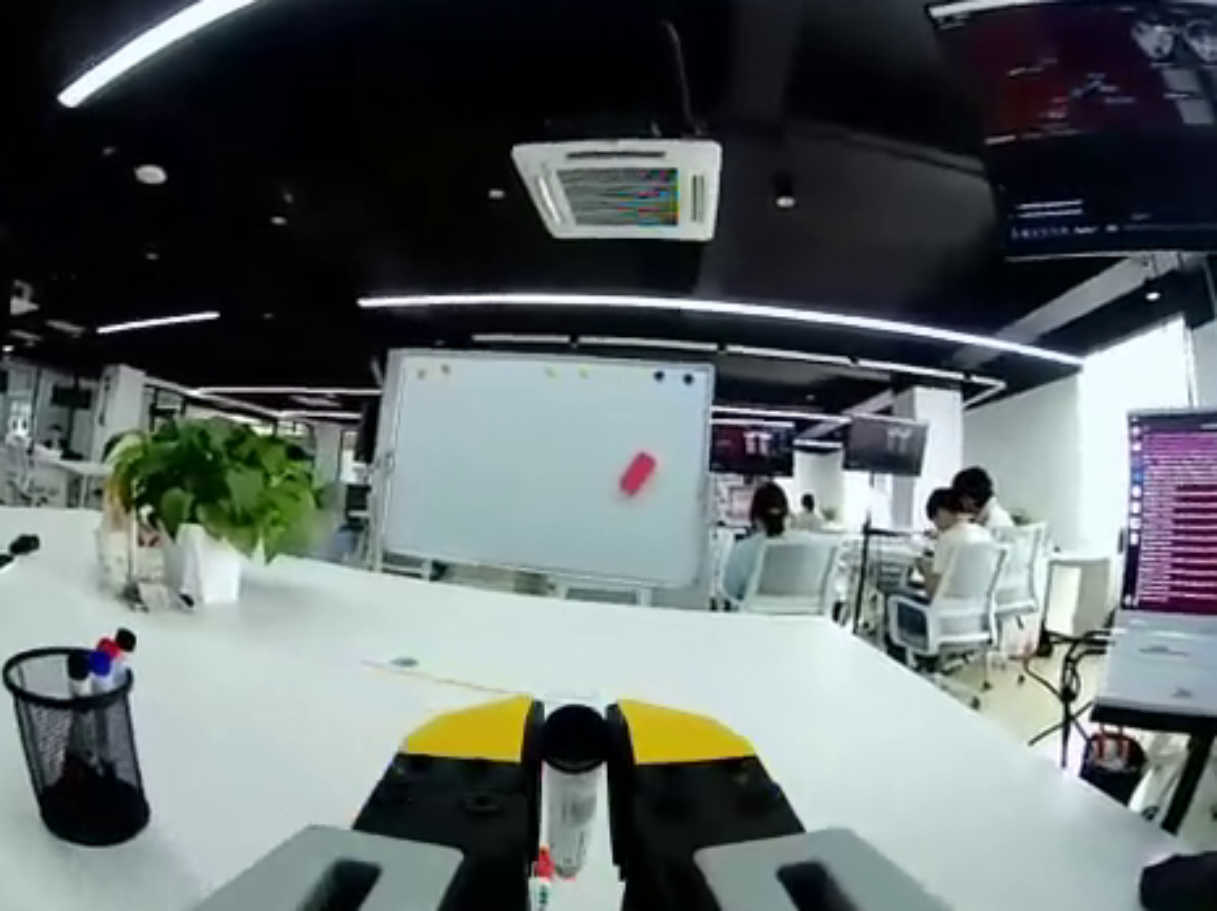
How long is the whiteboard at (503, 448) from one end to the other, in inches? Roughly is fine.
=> It's 36in long.
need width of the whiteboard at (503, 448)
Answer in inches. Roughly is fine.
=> Looks like 23in.
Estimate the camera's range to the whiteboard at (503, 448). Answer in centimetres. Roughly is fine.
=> It's 151cm away.
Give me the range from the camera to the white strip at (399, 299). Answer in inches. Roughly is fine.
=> I'd say 179in.
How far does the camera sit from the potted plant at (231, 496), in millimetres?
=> Estimated at 696mm.
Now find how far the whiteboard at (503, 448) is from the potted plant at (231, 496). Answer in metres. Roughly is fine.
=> Straight line: 0.88m.
